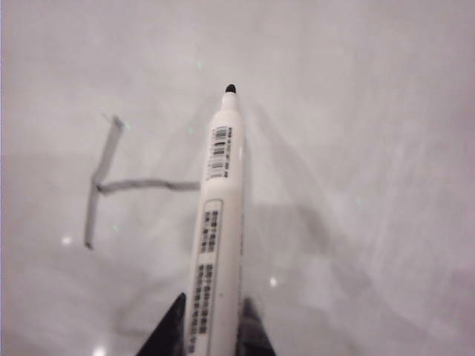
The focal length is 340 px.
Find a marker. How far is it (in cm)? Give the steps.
Pixel: (216, 223)
Edges: (196, 219), (243, 223)
Size in pixels = √((243 - 196)² + (223 - 219)²) = 47 px
Actual size ≈ 1.5 cm
Depth = focal length × actual size / size in pixels = 340 × 1.5 / 47 = 10.9 cm
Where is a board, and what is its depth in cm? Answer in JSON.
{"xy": [371, 148], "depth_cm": 15.7}
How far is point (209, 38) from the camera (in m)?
0.16
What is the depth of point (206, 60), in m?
0.16
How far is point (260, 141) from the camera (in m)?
0.17
